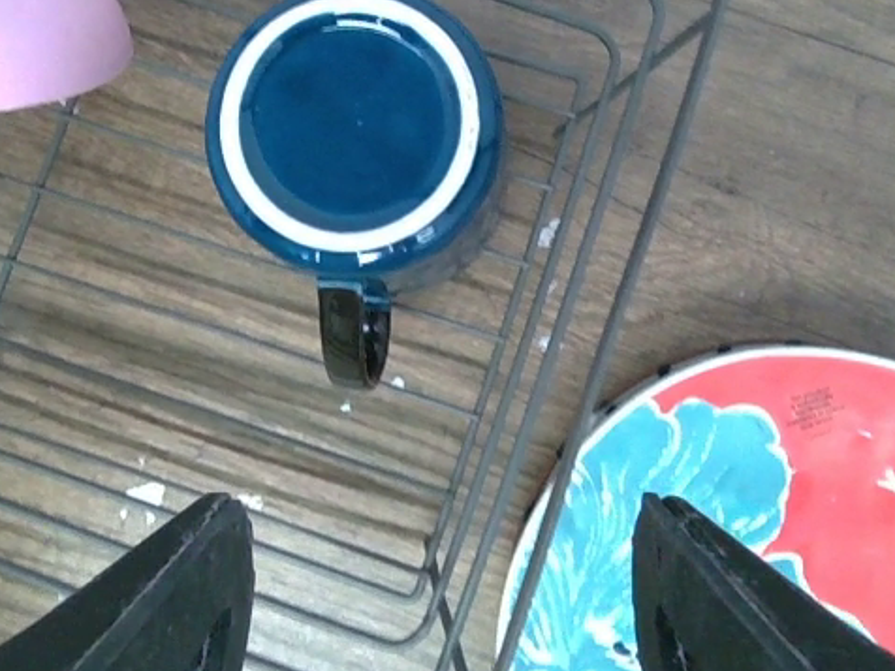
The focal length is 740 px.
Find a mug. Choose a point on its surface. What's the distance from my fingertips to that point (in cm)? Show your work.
Where the fingertips would meet: at (442, 539), depth ≈ 9.5 cm
Mug: at (356, 128), depth ≈ 19.8 cm
Forward = object depth - fingertip depth = 19.8 - 9.5 = 10.3 cm
Right of the fingertips ≈ -2.2 cm
Down from the fingertips ≈ -7.4 cm
Straight-line distance = √(forward² + right² + down²) = √(10.3² + (-2.2)² + (-7.4)²) = 12.9 cm
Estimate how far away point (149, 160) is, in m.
0.306
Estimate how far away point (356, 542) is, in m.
0.292
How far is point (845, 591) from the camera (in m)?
0.269
